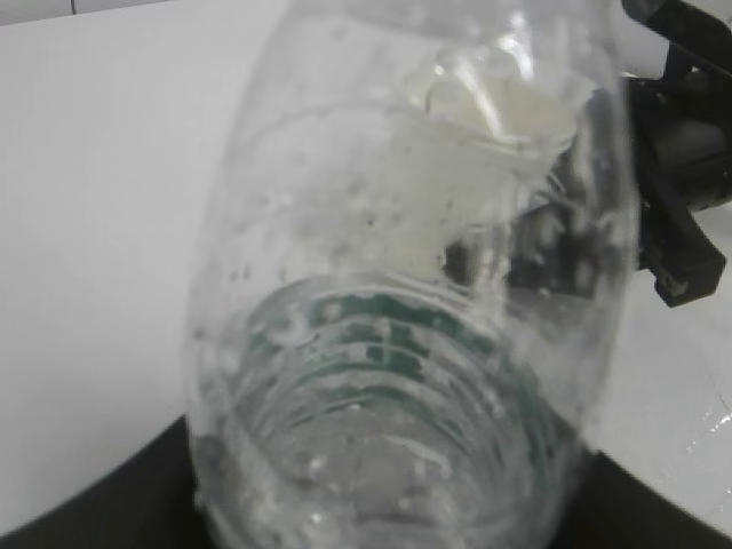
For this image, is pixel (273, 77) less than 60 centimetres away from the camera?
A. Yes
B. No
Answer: A
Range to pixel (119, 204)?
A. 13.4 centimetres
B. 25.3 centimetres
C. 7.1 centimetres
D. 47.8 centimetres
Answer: B
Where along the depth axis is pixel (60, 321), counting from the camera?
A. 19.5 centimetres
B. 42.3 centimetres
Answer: A
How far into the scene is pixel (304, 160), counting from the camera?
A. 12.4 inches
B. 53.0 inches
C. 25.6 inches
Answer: A
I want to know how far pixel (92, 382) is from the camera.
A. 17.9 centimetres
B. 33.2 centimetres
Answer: A
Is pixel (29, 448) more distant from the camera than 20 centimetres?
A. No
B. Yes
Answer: A
